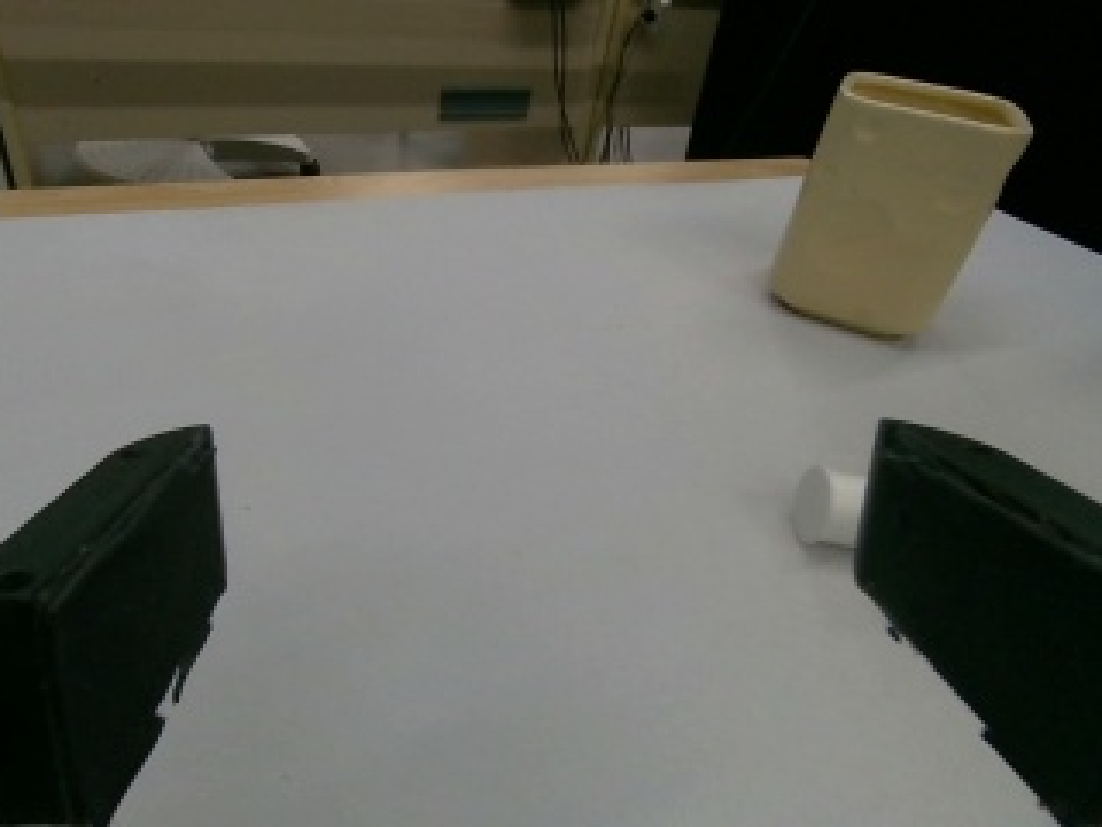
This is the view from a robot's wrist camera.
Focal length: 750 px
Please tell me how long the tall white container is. 5.2 inches
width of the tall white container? 3.1 inches
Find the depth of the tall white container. 13.1 inches
